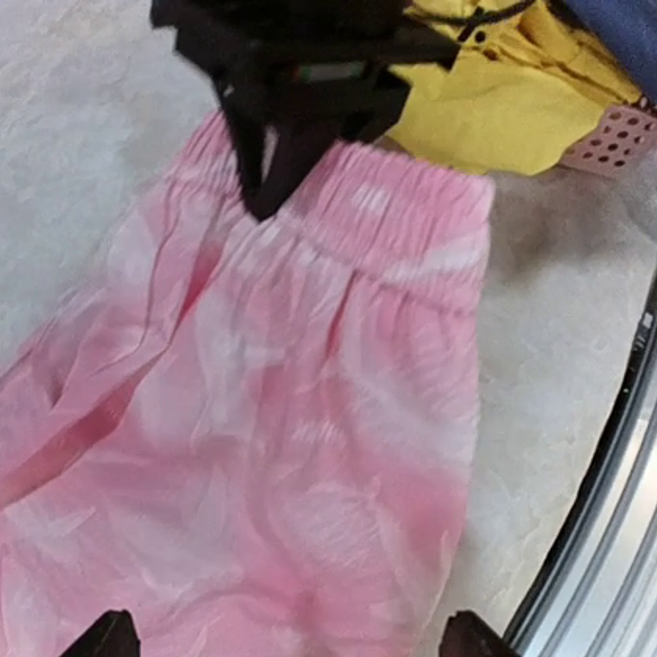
With respect to the picture, does the yellow garment @ (532, 86) head down or up to reach the pink garment @ (222, 452)?

Down

Which direction, right or left, gets the perforated basket @ (629, 133) over to the pink garment @ (222, 452)?

Left

The yellow garment @ (532, 86) is where the pink garment @ (222, 452) has to end up. Which way does it move, left or right?

Right

As seen in the frame, should the pink garment @ (222, 452) be carried up or down to reach the perforated basket @ (629, 133)?

Up

